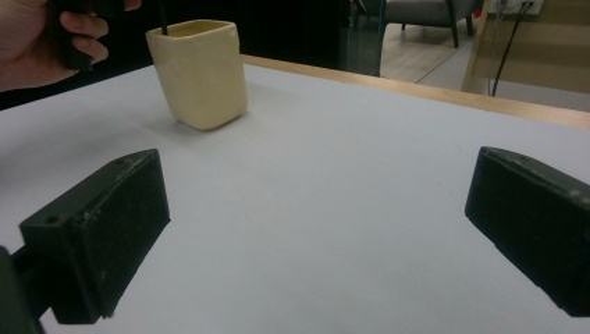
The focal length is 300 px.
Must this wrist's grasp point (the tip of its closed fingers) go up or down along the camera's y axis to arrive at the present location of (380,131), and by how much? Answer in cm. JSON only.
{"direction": "up", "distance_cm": 4.7}

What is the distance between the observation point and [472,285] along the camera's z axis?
0.183 meters

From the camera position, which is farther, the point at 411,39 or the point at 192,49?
the point at 411,39

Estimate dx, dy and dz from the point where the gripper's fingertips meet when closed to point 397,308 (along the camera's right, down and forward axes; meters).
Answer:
(0.051, 0.076, 0.063)

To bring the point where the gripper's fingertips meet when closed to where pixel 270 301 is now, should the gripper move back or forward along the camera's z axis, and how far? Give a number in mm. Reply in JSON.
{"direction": "forward", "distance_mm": 73}

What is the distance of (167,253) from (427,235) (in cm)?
19.0

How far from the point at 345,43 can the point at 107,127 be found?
1.474 meters

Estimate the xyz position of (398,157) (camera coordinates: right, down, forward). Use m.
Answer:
(0.103, -0.009, 0.300)

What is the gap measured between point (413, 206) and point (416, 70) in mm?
2624

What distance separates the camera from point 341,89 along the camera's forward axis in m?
0.455

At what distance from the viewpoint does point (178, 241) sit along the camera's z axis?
0.231 m

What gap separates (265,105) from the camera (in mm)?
428

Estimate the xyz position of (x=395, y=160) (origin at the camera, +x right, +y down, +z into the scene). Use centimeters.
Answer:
(9.9, -0.6, 29.6)

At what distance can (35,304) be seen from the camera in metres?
0.054

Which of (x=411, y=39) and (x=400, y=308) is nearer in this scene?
(x=400, y=308)

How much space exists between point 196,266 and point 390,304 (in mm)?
129

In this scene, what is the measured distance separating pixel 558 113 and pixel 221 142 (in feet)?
1.401

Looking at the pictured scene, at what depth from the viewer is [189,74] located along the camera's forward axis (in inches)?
12.69

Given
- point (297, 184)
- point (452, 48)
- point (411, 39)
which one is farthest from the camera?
point (411, 39)

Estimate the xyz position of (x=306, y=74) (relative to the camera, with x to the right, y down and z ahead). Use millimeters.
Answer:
(23, -173, 567)

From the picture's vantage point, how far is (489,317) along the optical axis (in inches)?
6.55

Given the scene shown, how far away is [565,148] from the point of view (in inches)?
11.43

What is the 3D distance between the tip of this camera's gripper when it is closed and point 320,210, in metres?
0.139

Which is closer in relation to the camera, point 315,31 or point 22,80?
point 22,80

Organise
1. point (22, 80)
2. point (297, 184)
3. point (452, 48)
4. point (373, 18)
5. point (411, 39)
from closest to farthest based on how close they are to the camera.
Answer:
point (297, 184) → point (22, 80) → point (373, 18) → point (452, 48) → point (411, 39)

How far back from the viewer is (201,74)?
1.073 ft

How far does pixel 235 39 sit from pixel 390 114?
0.676 ft
